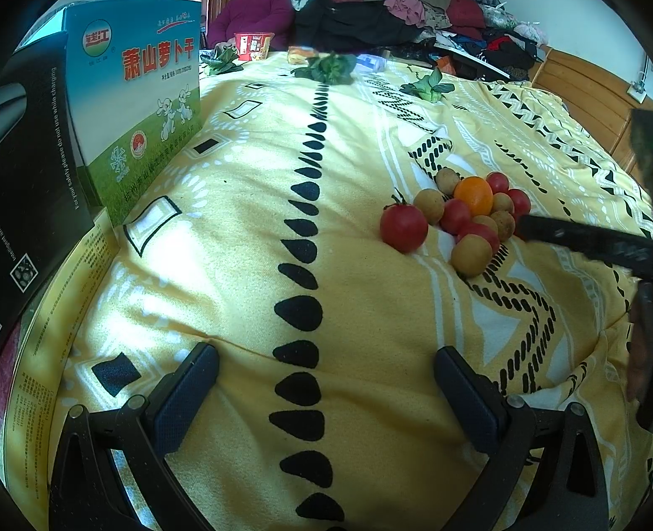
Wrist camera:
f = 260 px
Compute the norm of the vector from the blue-and-green printed cardboard box at <138, 104> to the point at <463, 450>. Give it in cm. Round it. Answer: 25 cm.
What's the camera's distance to the point at <323, 127> in cm? Round it. Answer: 22 cm.
Camera-to-yellow patterned bedspread at <245, 230> range in cm? Round it. Answer: 12 cm.
What is the depth value of the point at <211, 439> in cm? Round it. Answer: 7 cm.
Does the blue-and-green printed cardboard box at <138, 104> fall at a range of less than 5.1 cm from the camera? Answer: No.
